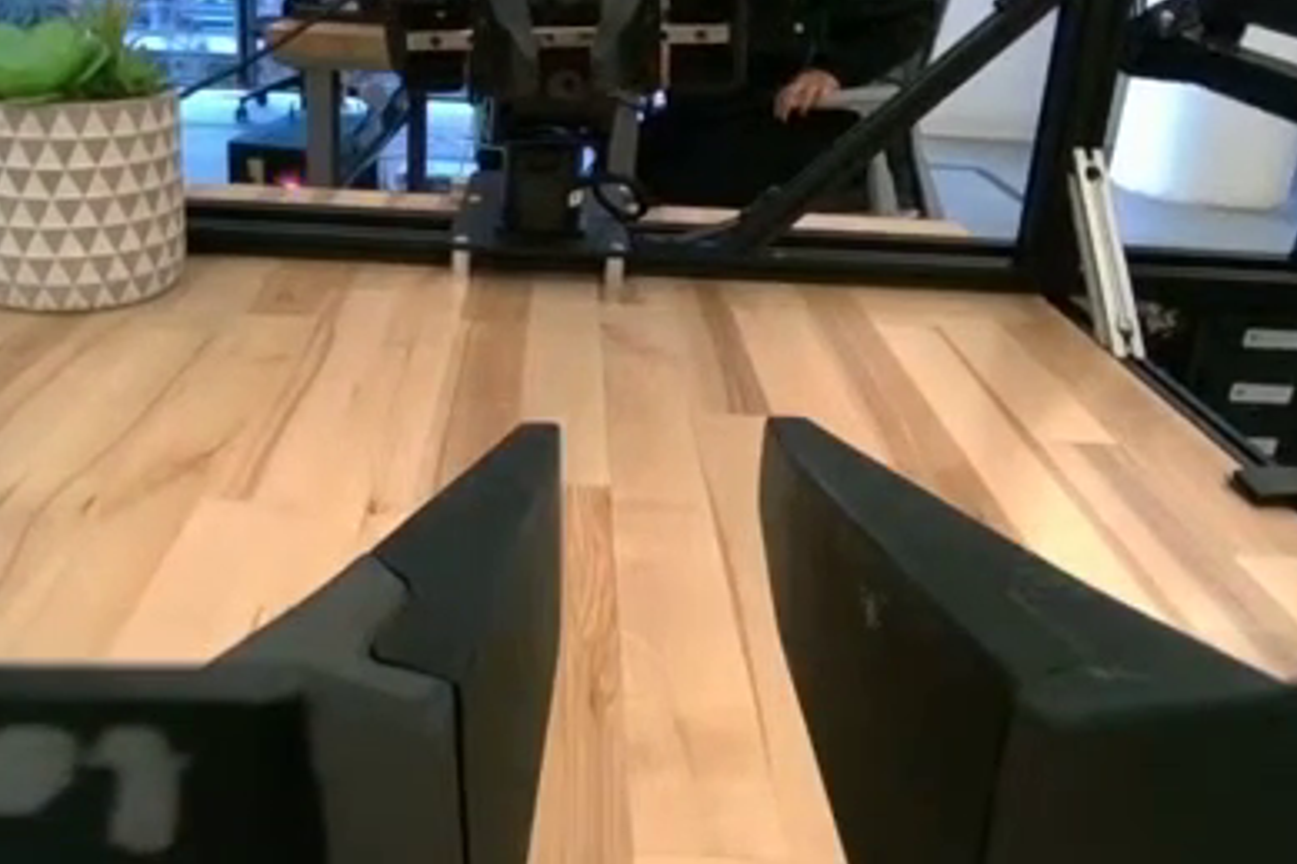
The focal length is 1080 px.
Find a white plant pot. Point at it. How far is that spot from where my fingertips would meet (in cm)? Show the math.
Where the fingertips would meet: pixel (673, 470), depth ≈ 11.0 cm
White plant pot: pixel (68, 168), depth ≈ 62.7 cm
Ahead = object depth - fingertip depth = 62.7 - 11.0 = 51.7 cm
Right of the fingertips ≈ -30.4 cm
Down from the fingertips ≈ -8.5 cm
Straight-line distance = √(ahead² + right² + down²) = √(51.7² + (-30.4)² + (-8.5)²) = 60.6 cm
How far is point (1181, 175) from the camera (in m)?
3.857
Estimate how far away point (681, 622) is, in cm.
40.1
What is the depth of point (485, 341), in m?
0.647
